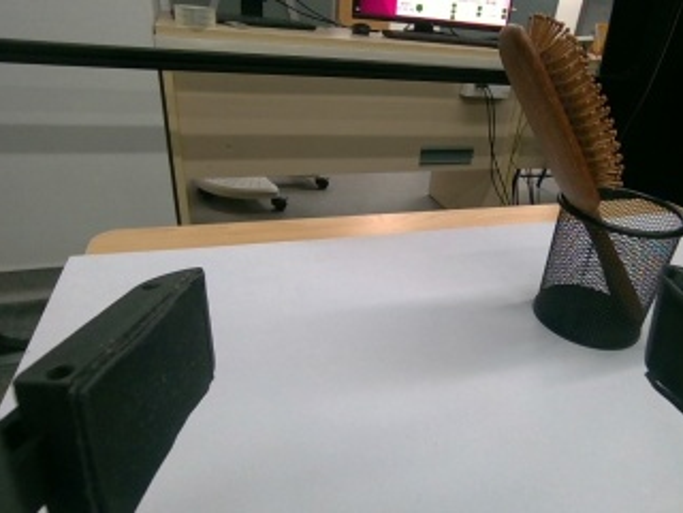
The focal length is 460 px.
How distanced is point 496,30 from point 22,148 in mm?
1604

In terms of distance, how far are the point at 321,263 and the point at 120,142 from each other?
111.1 cm

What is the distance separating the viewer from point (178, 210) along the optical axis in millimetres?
1443

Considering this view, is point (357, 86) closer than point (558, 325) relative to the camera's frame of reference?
No

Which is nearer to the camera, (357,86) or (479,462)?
(479,462)

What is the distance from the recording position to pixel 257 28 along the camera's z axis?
4.572 ft

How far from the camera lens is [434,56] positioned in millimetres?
1424

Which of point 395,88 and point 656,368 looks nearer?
point 656,368

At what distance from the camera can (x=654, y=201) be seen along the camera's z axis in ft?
1.079

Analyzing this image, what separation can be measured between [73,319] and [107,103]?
1.112 metres

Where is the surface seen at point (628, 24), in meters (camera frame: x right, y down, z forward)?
(0.821, -0.663, 1.249)

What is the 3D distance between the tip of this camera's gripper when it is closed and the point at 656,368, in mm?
52

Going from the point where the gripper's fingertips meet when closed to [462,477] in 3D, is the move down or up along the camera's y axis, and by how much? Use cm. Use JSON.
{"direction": "down", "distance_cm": 10.5}

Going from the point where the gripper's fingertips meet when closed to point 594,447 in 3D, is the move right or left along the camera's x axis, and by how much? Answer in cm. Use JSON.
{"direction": "right", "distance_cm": 12.3}

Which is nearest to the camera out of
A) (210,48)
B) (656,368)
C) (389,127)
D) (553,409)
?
(656,368)

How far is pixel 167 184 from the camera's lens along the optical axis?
4.587 feet

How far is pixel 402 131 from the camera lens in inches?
60.79

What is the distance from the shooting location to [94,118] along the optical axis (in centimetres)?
126.9

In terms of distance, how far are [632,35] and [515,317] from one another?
52.41 inches

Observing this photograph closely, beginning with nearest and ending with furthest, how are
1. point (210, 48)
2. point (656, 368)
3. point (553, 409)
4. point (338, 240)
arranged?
point (656, 368) < point (553, 409) < point (338, 240) < point (210, 48)

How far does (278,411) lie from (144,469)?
0.665ft

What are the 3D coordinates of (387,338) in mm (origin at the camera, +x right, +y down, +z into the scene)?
(33, 59, 329)

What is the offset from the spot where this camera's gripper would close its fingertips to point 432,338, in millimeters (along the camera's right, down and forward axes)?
(47, 52, 219)

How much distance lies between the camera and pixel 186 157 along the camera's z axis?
1.419m

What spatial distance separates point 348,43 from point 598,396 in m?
1.290

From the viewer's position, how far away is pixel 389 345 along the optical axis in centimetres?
32.3

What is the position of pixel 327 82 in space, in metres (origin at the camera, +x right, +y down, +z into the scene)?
(-0.038, -0.523, 1.399)
